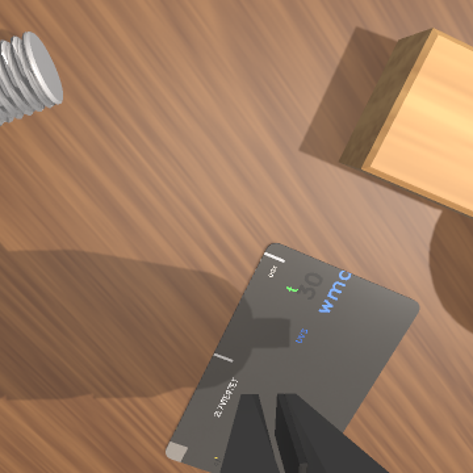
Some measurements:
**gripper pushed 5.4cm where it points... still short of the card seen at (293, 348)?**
no

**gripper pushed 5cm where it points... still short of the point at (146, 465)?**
no

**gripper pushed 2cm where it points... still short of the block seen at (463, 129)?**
no

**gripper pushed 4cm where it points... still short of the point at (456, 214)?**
no

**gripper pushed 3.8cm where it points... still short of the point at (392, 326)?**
no

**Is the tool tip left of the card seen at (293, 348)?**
yes

